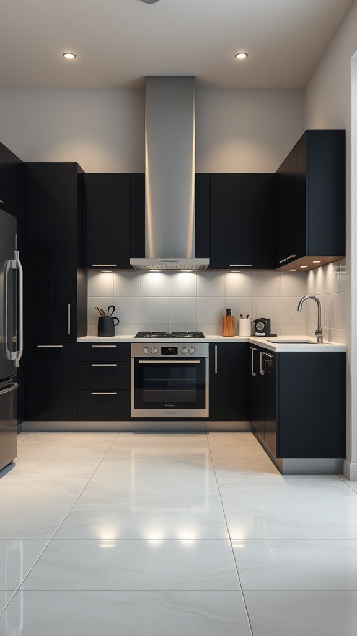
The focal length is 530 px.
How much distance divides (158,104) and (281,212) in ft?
4.82

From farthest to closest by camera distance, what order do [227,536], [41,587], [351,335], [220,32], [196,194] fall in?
[196,194] > [220,32] > [351,335] > [227,536] > [41,587]

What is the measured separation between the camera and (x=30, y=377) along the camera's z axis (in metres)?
4.61

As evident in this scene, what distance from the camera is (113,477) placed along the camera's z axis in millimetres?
3340

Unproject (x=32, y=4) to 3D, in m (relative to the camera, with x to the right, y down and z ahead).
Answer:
(-0.97, -2.08, 3.53)

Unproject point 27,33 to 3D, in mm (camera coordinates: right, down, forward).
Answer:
(-1121, -2105, 3941)

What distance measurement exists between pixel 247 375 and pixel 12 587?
2.97 metres

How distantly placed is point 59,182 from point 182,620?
3.71 m

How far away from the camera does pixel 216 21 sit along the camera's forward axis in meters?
3.79

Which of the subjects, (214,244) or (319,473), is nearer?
(319,473)

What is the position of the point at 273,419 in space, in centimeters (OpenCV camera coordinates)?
(63, 67, 353)

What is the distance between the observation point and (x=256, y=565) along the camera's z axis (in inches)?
83.4

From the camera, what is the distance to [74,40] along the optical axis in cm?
405

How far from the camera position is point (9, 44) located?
13.5 feet

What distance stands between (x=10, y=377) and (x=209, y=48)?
294cm

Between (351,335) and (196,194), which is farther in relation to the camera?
(196,194)

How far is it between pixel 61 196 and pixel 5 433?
2123 millimetres

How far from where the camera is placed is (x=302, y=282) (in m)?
5.04

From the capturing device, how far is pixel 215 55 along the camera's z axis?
4.32 m

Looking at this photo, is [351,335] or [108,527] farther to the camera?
[351,335]

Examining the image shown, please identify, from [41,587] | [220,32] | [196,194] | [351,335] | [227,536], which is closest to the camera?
[41,587]

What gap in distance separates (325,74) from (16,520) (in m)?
3.83

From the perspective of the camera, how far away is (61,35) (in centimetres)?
397
